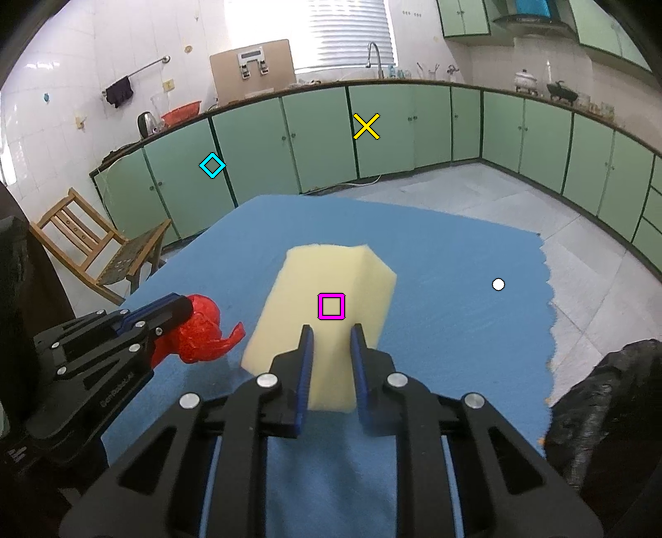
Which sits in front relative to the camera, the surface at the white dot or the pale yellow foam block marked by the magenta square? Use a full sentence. Of the surface at the white dot and the pale yellow foam block marked by the magenta square, the camera is closer to the pale yellow foam block marked by the magenta square.
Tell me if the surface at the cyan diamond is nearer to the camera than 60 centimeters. Nope
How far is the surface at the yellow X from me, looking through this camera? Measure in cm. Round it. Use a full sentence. The photo places the surface at the yellow X at a depth of 146 centimeters.
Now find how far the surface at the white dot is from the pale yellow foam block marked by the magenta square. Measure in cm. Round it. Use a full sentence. From the pale yellow foam block marked by the magenta square to the surface at the white dot it is 21 centimeters.
